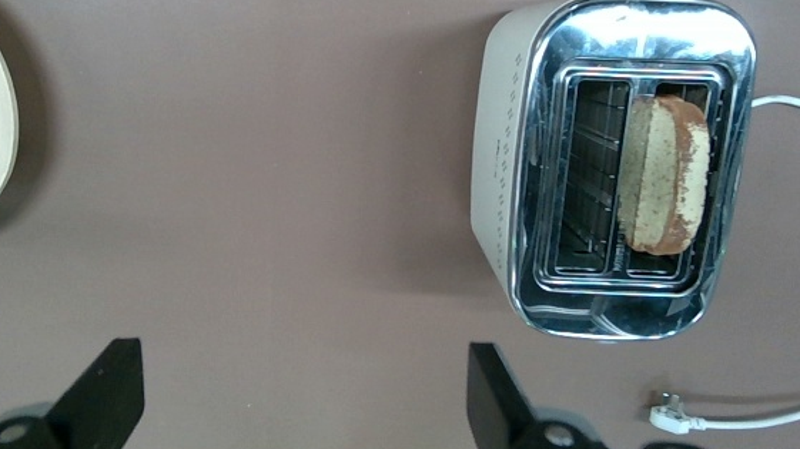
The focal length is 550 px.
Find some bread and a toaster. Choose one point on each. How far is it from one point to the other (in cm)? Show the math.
Bread: pixel (668, 144), depth ≈ 35.5 cm
Toaster: pixel (566, 66), depth ≈ 36.8 cm
Offset across the image ≈ 8.1 cm
Depth offset = 36.8 - 35.5 = 1.3 cm
Distance = √(offset across the image² + depth offset²) = √(8.1² + 1.3²) = 8.2 cm
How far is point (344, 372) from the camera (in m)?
0.619
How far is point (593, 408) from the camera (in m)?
0.618
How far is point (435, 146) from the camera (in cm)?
56.2
